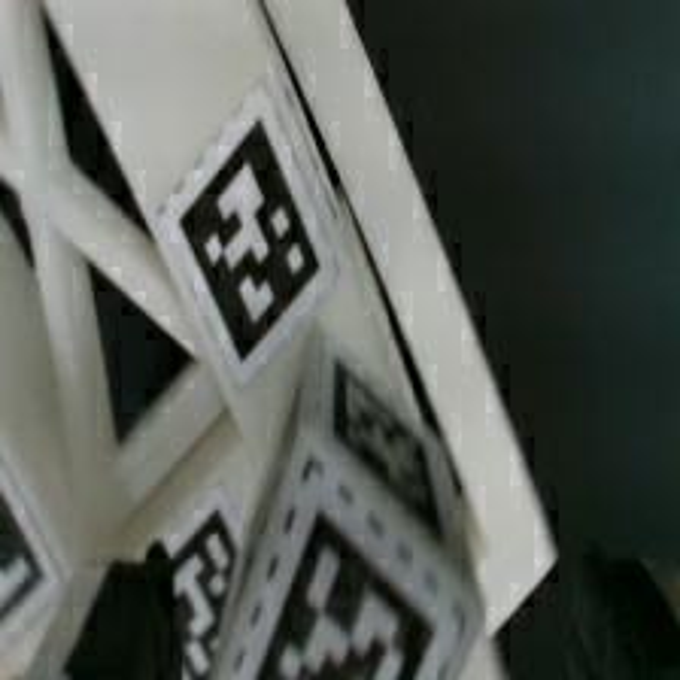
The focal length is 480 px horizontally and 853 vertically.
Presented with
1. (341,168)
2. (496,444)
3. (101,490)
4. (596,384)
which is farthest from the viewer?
(596,384)

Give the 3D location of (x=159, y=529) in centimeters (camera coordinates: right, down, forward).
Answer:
(-4.2, 2.5, 10.9)

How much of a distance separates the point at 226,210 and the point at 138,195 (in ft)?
0.06

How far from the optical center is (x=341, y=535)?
70 mm

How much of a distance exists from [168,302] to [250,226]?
0.079 ft

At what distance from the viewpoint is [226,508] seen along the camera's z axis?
10.8 cm

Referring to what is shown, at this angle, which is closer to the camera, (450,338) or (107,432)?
(107,432)

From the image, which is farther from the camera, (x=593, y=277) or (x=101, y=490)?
(x=593, y=277)

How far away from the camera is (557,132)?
0.20 meters

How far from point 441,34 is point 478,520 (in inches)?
4.36

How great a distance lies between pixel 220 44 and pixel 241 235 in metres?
0.02

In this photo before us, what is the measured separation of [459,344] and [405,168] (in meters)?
0.04

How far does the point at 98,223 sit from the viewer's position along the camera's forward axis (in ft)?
0.35

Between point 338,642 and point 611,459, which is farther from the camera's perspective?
point 611,459

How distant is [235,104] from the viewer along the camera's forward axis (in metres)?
0.10

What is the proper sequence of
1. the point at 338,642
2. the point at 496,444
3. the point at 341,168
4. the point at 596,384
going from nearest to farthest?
the point at 338,642, the point at 341,168, the point at 496,444, the point at 596,384

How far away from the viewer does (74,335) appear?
111 mm

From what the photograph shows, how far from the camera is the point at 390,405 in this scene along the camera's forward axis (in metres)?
0.10

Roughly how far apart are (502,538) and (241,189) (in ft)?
0.49

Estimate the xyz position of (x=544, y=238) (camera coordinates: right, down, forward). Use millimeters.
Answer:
(85, -23, 204)

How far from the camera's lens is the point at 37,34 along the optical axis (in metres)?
0.11

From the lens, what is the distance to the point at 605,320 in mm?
212

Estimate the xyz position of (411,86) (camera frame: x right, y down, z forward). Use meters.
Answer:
(0.026, -0.055, 0.189)
